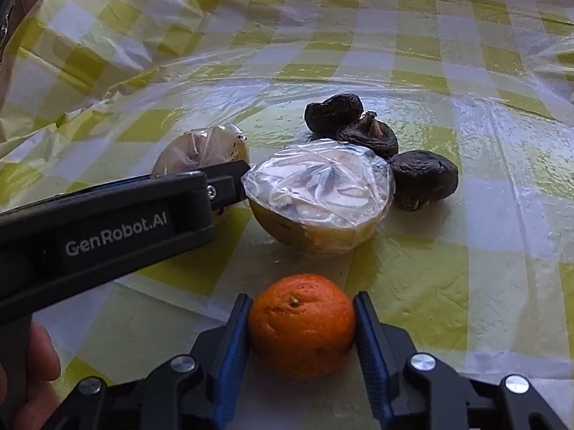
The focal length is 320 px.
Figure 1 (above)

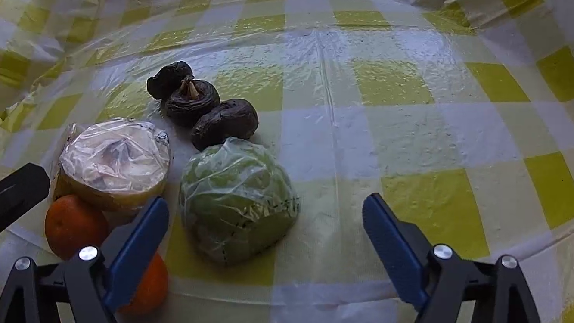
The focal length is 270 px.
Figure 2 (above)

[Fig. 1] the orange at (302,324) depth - 9.6cm
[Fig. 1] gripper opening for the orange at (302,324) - 3.5cm
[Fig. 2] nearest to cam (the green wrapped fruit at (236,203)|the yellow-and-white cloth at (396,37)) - the green wrapped fruit
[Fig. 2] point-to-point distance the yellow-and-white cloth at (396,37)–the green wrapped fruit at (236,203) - 22.2cm
